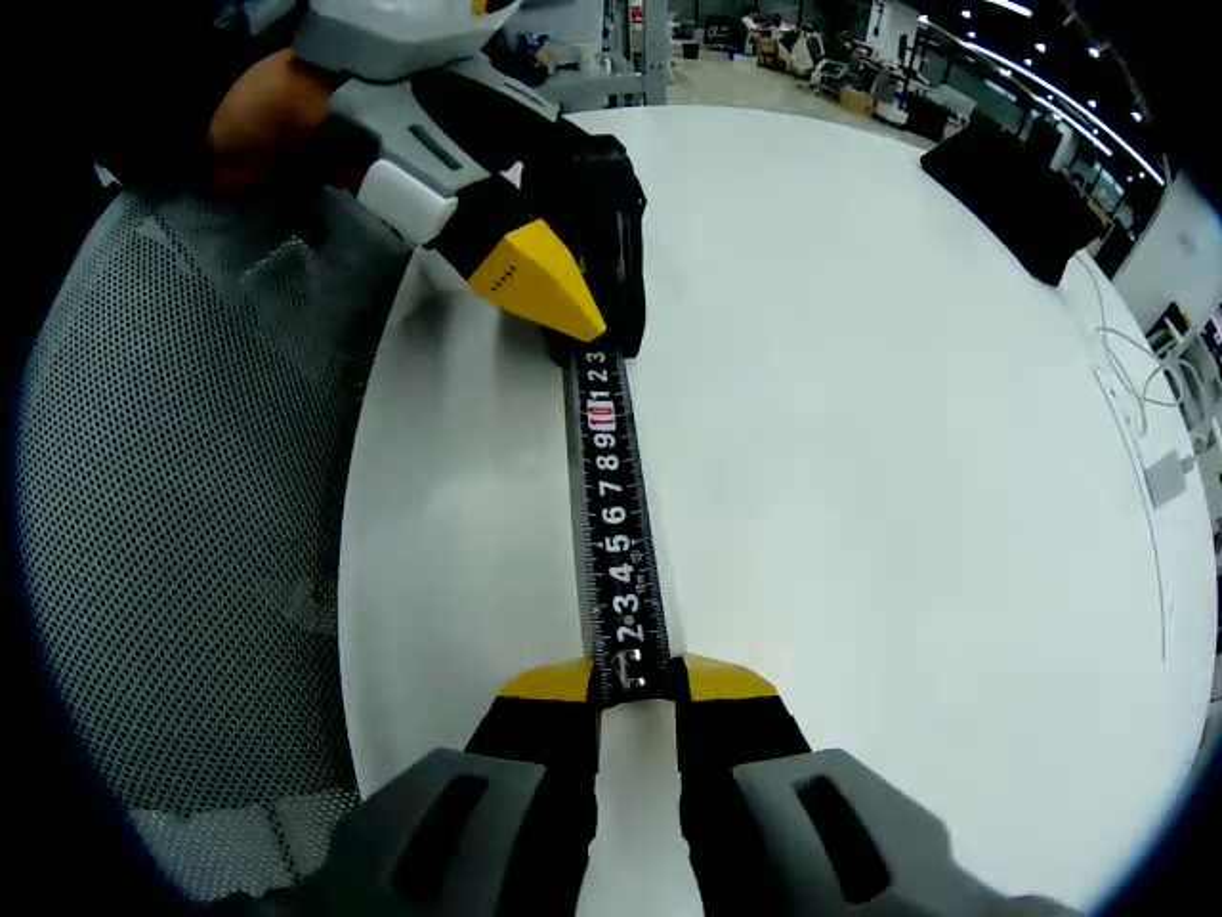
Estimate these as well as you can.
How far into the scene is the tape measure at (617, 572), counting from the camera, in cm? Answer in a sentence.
The camera is separated from the tape measure at (617, 572) by 12.4 centimeters.
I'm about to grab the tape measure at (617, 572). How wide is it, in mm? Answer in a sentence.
The tape measure at (617, 572) has a width of 23 millimeters.
